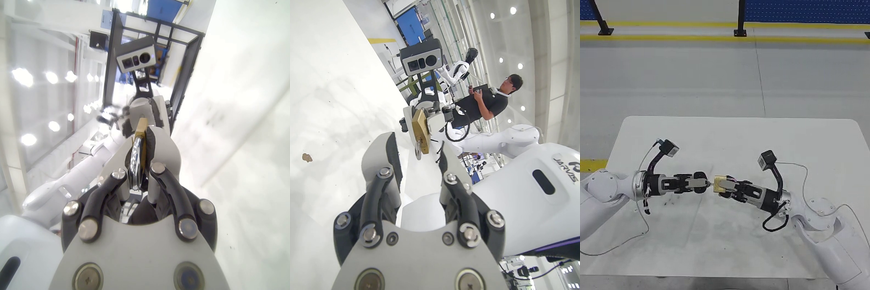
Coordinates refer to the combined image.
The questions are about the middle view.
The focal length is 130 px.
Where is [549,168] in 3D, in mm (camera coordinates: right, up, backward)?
(281, -56, -329)

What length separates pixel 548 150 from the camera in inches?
14.57

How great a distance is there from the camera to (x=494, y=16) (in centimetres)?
409.3

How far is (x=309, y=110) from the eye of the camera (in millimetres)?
194

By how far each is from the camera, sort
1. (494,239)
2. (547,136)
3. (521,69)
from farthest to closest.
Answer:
(547,136) > (521,69) > (494,239)

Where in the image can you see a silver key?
(417, 151)

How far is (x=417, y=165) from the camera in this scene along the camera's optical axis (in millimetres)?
2319

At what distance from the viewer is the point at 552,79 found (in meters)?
3.764

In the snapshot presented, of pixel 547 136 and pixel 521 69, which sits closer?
pixel 521 69

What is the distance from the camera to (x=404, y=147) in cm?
47.8

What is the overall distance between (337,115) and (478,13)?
6150 millimetres

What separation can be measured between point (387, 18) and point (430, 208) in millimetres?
5580

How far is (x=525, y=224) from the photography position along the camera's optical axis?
30.5cm

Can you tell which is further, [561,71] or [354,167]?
[561,71]

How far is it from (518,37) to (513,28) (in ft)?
0.977

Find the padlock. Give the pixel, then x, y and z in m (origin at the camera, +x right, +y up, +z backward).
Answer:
[419, 129], at (-0.016, 0.017, -0.142)

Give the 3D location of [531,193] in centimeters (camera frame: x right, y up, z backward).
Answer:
(23.7, -12.0, -32.6)

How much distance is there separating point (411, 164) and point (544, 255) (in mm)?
1894

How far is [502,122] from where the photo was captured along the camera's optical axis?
5.787 meters
